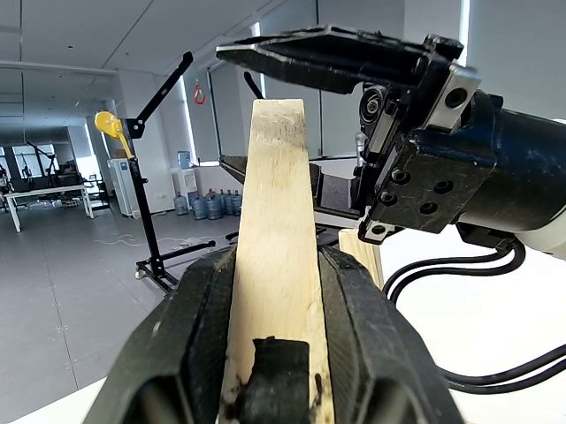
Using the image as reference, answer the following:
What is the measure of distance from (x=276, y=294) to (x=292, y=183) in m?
0.050

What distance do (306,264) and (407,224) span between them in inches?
2.59

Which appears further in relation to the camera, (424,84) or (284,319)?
(424,84)

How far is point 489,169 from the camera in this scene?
4.15 inches

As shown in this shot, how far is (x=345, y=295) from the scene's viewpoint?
0.064 meters

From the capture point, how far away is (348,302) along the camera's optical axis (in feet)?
0.204

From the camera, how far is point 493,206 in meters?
0.124

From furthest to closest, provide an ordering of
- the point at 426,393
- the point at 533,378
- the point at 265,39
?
the point at 533,378 > the point at 265,39 > the point at 426,393

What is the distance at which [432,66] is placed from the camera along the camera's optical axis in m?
0.103

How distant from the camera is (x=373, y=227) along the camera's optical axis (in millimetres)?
138

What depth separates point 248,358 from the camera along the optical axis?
2.83 inches

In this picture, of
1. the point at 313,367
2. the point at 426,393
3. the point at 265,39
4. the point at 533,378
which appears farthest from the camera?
the point at 533,378

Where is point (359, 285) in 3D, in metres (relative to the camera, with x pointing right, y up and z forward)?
(0.019, -0.014, 0.067)

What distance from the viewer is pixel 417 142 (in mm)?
104

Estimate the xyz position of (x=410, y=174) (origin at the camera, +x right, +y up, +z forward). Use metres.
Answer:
(0.052, 0.023, 0.110)

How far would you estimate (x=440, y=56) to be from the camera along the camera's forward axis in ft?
0.344

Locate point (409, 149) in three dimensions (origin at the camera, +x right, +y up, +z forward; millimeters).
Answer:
(50, 32, 106)

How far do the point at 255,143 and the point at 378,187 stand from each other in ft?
0.200

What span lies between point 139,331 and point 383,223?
0.370 ft

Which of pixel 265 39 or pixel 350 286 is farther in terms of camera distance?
pixel 265 39

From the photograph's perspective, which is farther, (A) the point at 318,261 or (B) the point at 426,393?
(A) the point at 318,261

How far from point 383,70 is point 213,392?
124 mm
